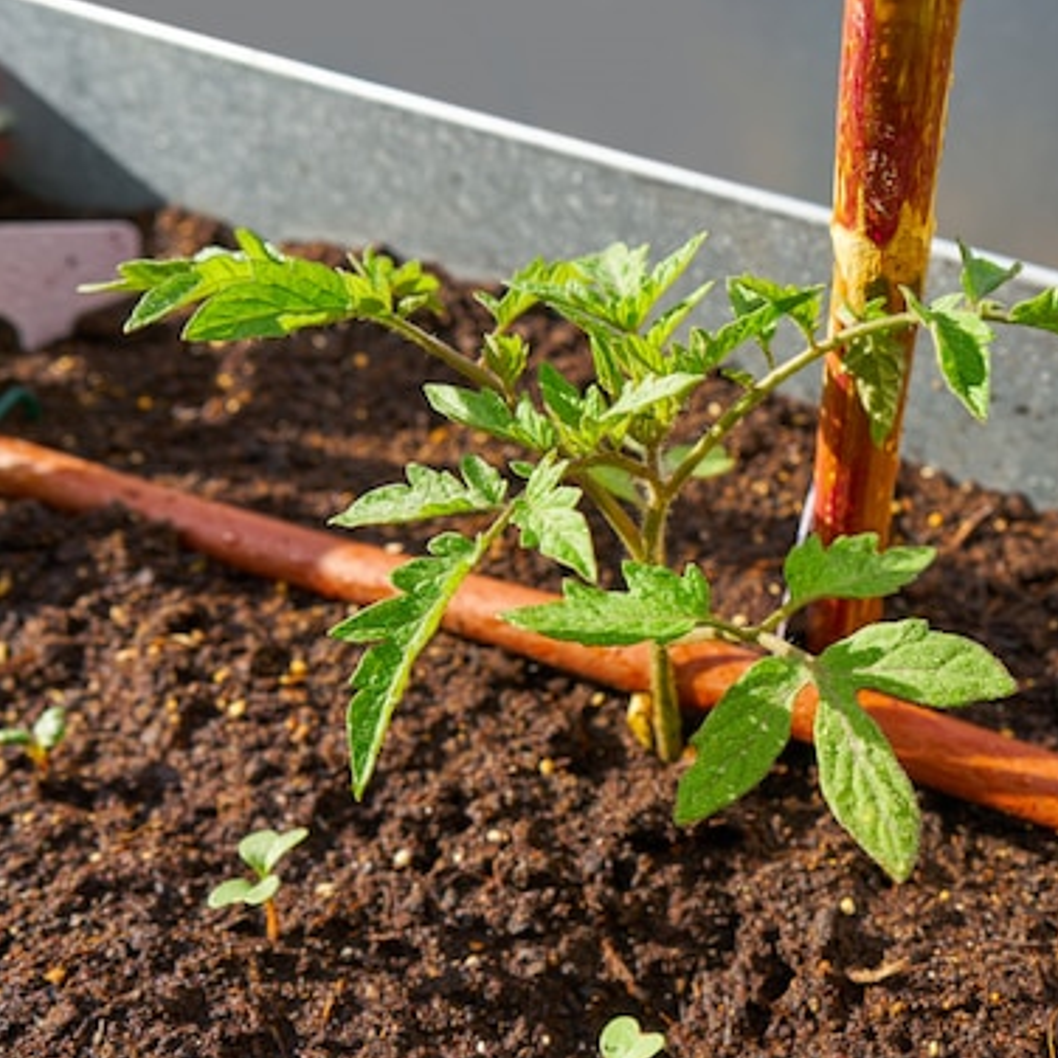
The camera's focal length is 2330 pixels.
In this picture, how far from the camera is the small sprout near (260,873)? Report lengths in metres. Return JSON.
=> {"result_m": 0.54}
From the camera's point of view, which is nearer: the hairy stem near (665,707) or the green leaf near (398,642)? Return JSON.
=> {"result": "green leaf"}
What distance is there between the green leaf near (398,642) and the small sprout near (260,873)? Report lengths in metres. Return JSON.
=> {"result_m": 0.12}
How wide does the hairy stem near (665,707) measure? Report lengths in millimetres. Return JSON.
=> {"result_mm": 7}
